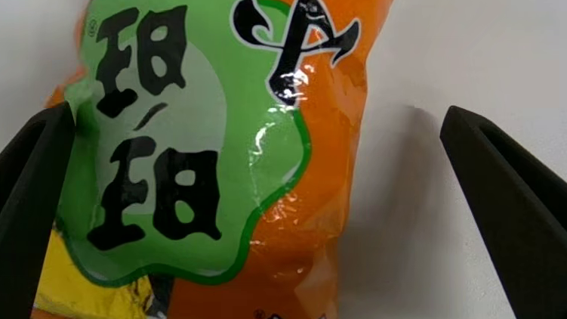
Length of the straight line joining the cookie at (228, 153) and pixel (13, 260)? 44 millimeters
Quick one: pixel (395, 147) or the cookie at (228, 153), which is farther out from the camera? pixel (395, 147)
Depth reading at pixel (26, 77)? 167 millimeters
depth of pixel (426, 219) 144 millimeters
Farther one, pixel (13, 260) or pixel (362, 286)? pixel (362, 286)
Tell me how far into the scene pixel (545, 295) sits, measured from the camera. 89 millimeters
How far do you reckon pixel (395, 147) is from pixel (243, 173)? 64 millimeters
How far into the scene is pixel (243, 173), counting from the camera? 99 millimeters
